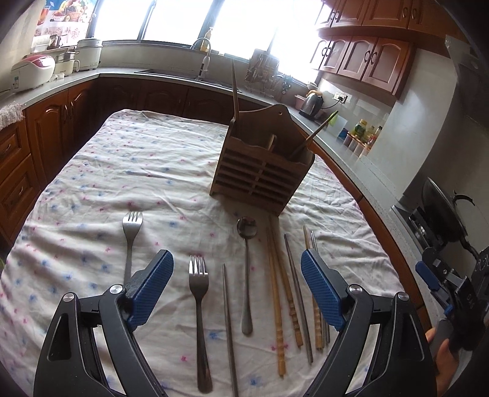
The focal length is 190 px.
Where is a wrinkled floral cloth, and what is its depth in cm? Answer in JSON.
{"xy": [122, 171], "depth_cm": 30.4}
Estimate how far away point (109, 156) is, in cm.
32.3
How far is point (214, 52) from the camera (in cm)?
134.3
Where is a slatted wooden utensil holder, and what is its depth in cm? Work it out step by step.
Position in the image: (263, 171)
Edges: (222, 145), (310, 168)
Apparent span = √((310 - 222)² + (168 - 145)²) = 91 px
Actual span ≈ 14.6 cm
Depth = focal length · actual span / apparent span = 190 · 14.6 / 91 = 30.5 cm
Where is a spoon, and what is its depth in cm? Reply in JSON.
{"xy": [247, 260], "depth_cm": 26.1}
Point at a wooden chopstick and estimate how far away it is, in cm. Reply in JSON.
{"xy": [235, 92], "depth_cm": 26.0}
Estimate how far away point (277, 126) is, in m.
0.314
